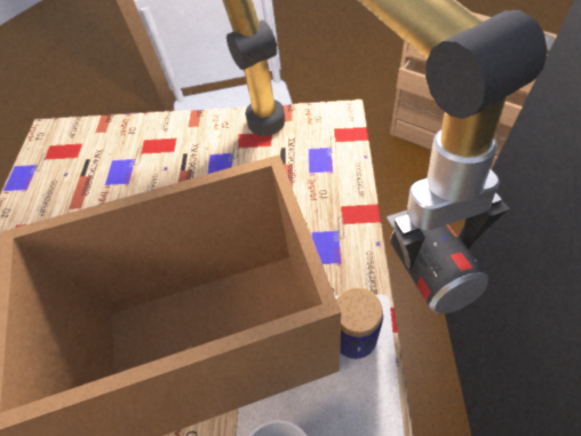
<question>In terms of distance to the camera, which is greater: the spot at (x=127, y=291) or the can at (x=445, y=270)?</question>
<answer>The spot at (x=127, y=291).</answer>
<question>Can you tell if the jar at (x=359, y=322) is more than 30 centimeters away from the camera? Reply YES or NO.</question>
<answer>YES.</answer>
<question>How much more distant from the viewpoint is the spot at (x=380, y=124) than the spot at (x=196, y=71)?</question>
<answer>56.3 centimeters.</answer>
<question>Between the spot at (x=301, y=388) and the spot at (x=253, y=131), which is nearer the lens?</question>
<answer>The spot at (x=301, y=388).</answer>
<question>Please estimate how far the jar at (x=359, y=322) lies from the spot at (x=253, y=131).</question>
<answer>46.3 centimeters.</answer>
